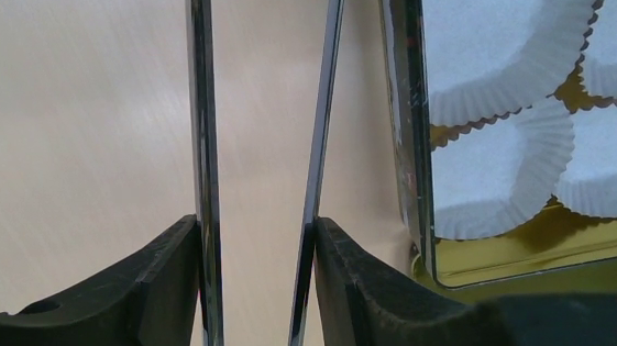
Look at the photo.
Prompt: If the gripper closed right now aiming at the paper cup at [495, 176], on which side of the paper cup at [495, 176], from the camera's view, would the gripper close, left or right?
Response: Left

Prompt: When adding a border on one side to centre the paper cup at [495, 176], which side gets the border, left or right?
Response: Right

